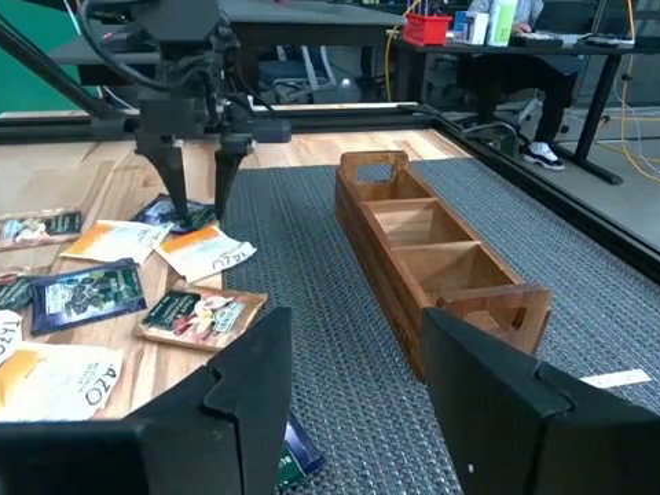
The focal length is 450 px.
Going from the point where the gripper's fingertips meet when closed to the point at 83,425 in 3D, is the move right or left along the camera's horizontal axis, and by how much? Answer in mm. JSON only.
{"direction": "left", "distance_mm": 28}

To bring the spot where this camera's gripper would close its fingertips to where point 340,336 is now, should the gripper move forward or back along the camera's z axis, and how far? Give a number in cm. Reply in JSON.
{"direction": "forward", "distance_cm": 20.3}

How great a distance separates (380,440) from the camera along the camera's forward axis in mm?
241

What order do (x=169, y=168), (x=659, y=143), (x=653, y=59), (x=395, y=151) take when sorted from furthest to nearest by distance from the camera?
(x=653, y=59)
(x=659, y=143)
(x=395, y=151)
(x=169, y=168)

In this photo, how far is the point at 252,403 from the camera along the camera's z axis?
66mm

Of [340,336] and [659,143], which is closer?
[340,336]

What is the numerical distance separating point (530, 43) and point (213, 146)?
223.9cm

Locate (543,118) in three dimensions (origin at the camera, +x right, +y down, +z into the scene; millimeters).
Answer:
(1454, -875, 3047)

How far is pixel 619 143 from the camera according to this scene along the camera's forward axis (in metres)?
3.462

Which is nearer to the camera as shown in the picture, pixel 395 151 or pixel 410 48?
pixel 395 151

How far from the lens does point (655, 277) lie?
0.383 meters

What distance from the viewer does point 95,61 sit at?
35.07 inches

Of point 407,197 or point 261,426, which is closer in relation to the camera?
point 261,426

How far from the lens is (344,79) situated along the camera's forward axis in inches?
134.27

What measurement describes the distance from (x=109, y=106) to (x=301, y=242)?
42.8 cm

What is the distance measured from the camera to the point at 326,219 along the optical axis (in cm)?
46.1

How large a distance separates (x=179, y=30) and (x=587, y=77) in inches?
162.03

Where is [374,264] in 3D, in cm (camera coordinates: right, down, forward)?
(3.5, 1.4, 35.1)

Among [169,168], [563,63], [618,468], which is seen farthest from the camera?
[563,63]

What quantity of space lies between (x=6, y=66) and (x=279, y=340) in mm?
3406

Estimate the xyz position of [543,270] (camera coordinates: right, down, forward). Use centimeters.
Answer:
(18.8, 2.0, 39.3)

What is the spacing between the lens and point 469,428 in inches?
3.14

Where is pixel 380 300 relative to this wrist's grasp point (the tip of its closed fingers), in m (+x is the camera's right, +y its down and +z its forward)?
(0.031, 0.022, 0.236)

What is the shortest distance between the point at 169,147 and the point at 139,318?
178 mm

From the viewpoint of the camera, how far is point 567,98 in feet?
9.577

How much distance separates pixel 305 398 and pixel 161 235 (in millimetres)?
233

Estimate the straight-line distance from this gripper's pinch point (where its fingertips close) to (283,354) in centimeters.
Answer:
2.8
